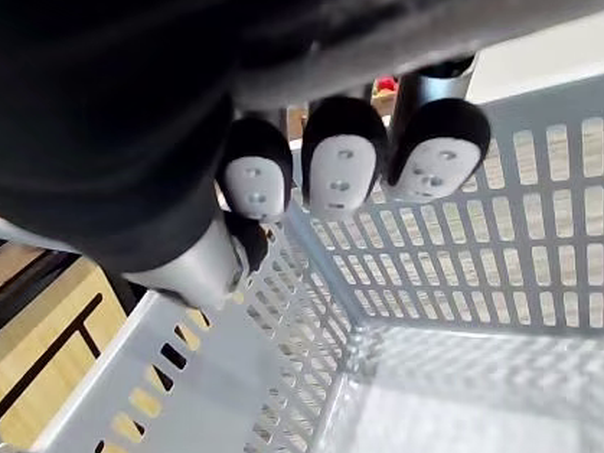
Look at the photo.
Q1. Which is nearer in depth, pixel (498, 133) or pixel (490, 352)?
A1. Should be pixel (498, 133).

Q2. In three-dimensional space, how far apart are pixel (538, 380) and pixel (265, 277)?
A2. It comes to 19.2 cm.

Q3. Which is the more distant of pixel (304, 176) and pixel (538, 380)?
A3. Probably pixel (538, 380).

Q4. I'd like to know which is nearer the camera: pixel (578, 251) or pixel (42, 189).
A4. Pixel (42, 189) is nearer.

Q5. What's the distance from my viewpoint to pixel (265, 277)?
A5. Close to 30.7 cm.

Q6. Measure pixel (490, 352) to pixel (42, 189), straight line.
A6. Roughly 33.5 cm in a straight line.

